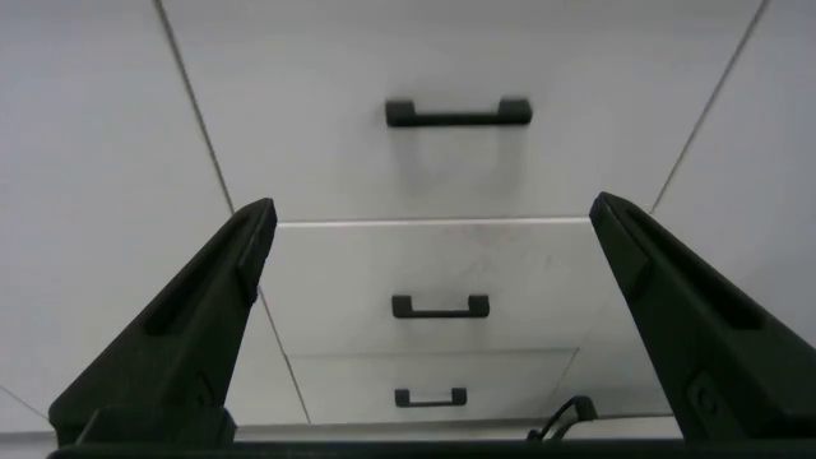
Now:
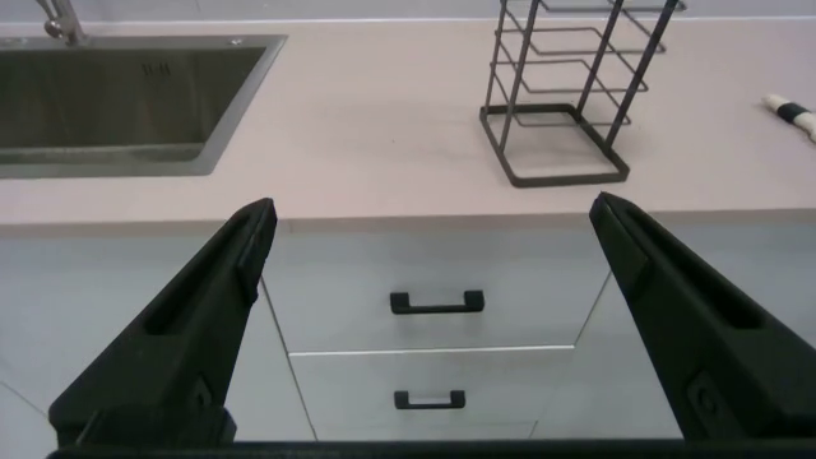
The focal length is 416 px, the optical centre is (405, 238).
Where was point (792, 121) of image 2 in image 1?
out of view
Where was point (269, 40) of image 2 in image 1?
out of view
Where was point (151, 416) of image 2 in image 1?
on the gripper
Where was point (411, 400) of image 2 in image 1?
[415, 304]
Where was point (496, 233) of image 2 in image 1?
out of view
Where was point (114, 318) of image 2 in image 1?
out of view
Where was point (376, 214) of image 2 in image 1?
out of view
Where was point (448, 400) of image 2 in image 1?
[464, 304]
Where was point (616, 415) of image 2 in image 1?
hidden
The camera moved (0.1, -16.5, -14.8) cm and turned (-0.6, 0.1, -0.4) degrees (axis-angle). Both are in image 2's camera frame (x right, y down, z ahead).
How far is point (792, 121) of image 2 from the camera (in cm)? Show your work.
Match in image 1: out of view, so can't triangulate
Estimated depth ≈ 45.4 cm
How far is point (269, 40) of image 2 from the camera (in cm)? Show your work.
Match in image 1: out of view, so can't triangulate
Estimated depth ≈ 64.5 cm
